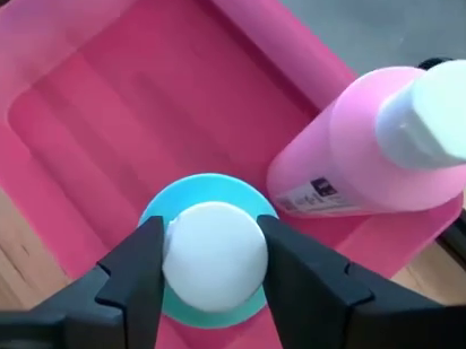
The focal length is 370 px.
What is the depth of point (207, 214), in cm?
9.2
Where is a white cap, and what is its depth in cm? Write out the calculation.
Position in the image: (449, 120)
Edge pixels: (437, 66), (456, 164)
Size in pixels = √((456 − 437)² + (164 − 66)²) = 100 px
Physical size ≈ 2.6 cm
Distance from the camera = focal length × physical size ÷ size in pixels = 370 × 2.6 ÷ 100 = 9.6 cm
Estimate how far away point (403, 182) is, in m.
0.113
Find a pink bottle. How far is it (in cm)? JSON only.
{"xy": [383, 156], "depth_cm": 11.2}
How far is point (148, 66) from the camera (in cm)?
26.5
